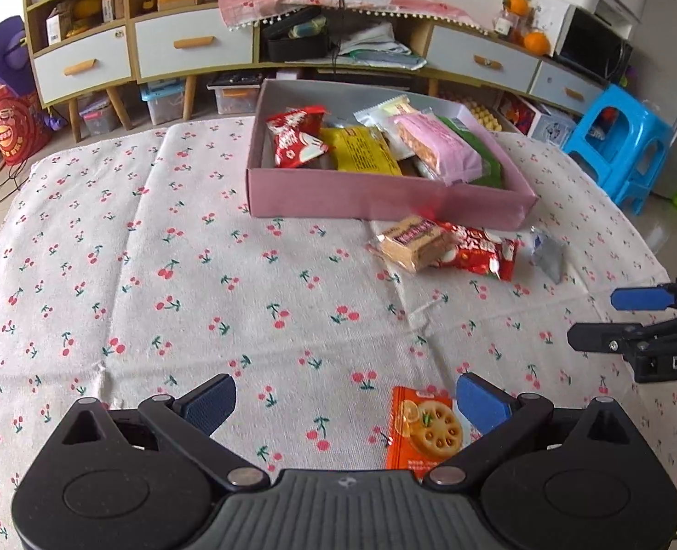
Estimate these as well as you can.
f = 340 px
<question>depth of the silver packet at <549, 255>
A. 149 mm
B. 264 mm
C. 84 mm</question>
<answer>B</answer>
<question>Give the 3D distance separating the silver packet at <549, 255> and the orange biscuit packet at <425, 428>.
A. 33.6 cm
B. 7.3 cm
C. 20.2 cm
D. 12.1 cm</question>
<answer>C</answer>
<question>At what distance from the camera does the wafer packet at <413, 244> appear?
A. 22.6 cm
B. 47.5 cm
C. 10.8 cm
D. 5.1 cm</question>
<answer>A</answer>
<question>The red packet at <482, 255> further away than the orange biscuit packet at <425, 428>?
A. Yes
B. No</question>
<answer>A</answer>
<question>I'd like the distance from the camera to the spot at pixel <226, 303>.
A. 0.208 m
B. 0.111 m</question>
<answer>A</answer>
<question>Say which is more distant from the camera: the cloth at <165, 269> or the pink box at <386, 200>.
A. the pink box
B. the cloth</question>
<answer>A</answer>
